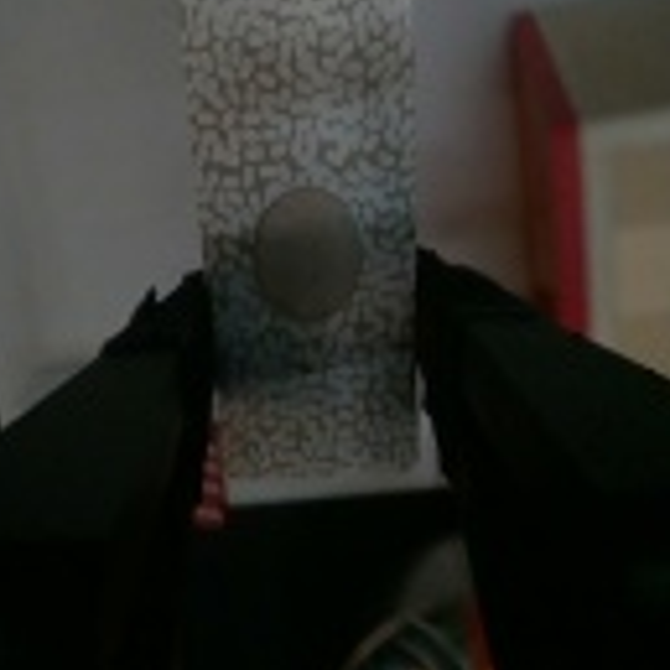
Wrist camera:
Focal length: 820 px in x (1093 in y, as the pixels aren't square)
- Please report the distance between the lens and pixel (376, 449). I need it in mm. Roughly is fine. Digits only.
= 143
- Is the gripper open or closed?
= The gripper is closed on an object, with its two black fingers held apart by it.
- Q: distance between pixel (303, 262) and pixel (631, 480) (mm)? Roughly is fine. Digits only.
= 62
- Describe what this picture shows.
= In a dim, blurry view, two black gripper fingers hold a pale object with a dark crackled pattern and a round grey spot, with a red-edged, box-like object off to the right.
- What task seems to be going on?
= Holding or moving a picked-up object.
